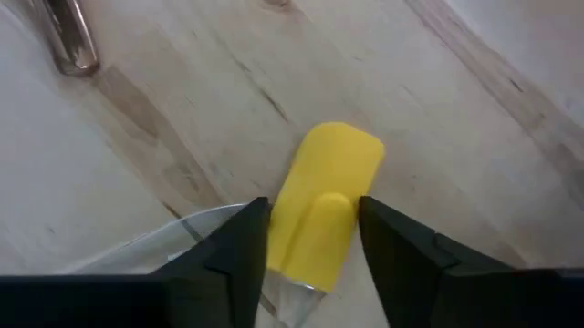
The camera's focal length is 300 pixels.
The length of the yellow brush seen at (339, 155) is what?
5.2 cm
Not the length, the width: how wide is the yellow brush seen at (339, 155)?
2.7 cm
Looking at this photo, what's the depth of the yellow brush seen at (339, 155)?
9.5 cm
